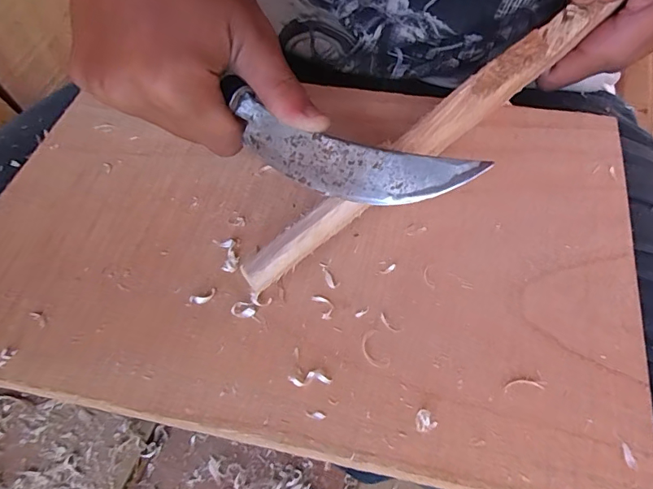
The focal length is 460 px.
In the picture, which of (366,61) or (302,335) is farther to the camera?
(366,61)

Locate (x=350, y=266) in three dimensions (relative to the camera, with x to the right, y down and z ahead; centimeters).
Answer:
(1.2, 1.0, 22.1)

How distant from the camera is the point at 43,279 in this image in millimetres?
236

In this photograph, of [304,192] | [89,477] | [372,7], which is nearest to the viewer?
[304,192]

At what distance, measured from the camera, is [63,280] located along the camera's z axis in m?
0.235

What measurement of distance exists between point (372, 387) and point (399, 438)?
0.022 meters

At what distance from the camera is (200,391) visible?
19.7 centimetres

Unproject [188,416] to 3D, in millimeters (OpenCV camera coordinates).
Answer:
(-55, 70, 193)

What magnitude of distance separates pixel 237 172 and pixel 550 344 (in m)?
0.180

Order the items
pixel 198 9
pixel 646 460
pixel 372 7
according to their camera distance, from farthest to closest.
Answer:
pixel 372 7
pixel 198 9
pixel 646 460

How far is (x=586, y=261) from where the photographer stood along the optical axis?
20.6cm

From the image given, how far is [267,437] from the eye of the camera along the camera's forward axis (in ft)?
0.606

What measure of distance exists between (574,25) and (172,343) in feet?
0.824

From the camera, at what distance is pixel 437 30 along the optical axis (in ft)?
0.890

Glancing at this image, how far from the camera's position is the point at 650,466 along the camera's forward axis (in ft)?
0.528

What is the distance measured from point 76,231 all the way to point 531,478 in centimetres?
24.0

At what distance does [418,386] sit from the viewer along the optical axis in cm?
18.8

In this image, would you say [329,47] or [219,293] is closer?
[219,293]

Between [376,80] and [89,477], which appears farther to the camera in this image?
[89,477]

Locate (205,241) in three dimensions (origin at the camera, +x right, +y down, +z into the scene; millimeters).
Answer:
(-60, -2, 237)

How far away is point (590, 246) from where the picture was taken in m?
0.211

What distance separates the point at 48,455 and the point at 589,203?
45.4cm

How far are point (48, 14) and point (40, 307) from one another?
286 mm
